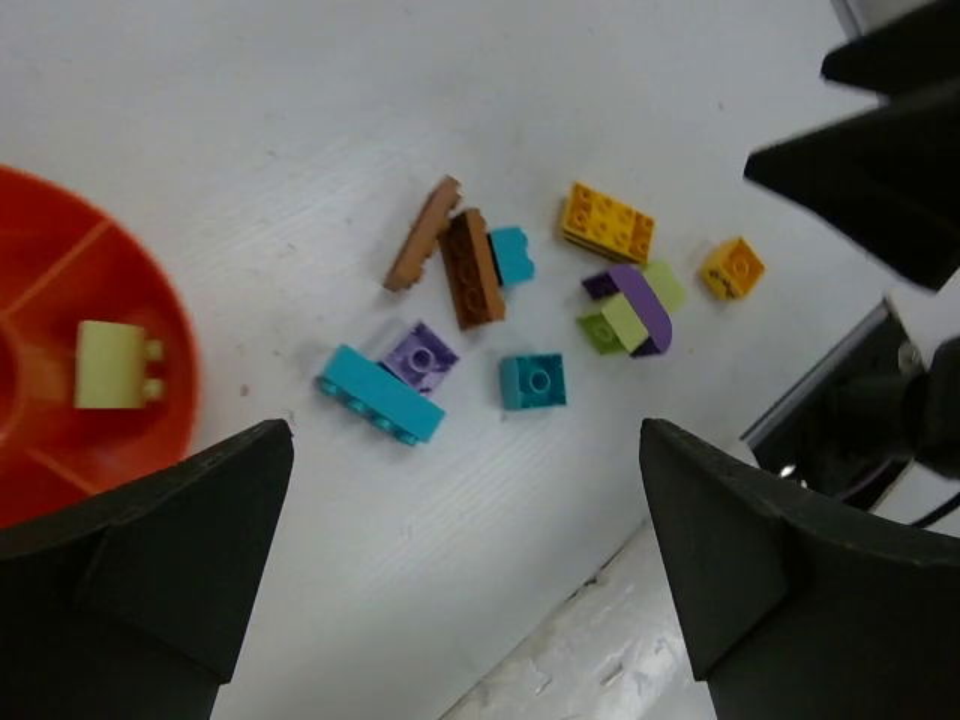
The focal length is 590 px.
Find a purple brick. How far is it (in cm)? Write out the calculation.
Location: (422, 359)
Opposite edges: (400, 342), (441, 380)
Size in the image = √((441 - 400)² + (380 - 342)²) = 56 px
True size ≈ 3.0 cm
Depth = focal length · true size / size in the image = 590 · 3.0 / 56 = 31.6 cm
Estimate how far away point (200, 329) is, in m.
0.290
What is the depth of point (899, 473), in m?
0.479
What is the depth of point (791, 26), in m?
0.472
